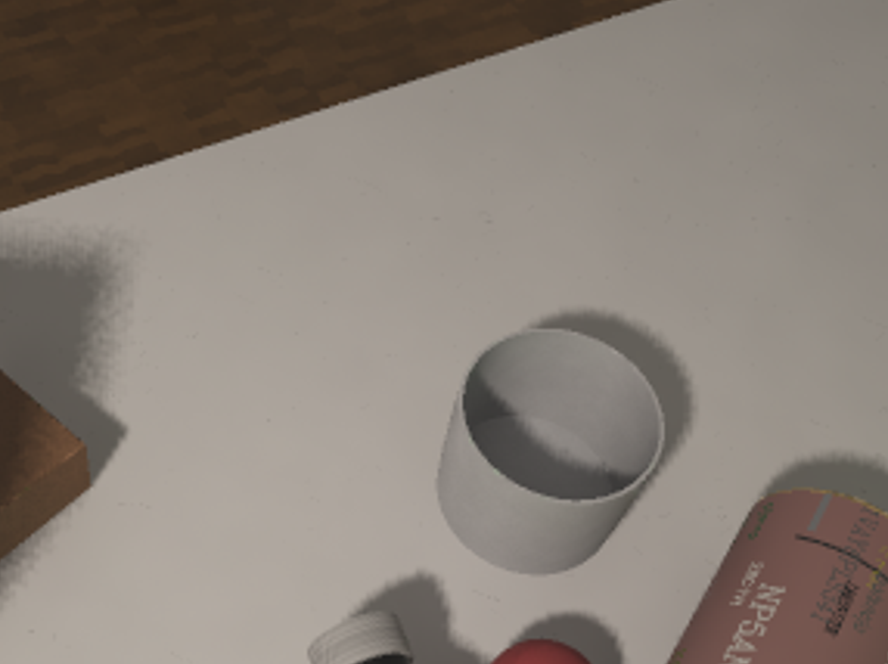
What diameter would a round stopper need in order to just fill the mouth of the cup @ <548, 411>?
0.067 m

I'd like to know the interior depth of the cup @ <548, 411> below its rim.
0.052 m

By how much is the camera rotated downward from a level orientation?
52°

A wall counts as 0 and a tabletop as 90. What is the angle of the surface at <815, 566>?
70°

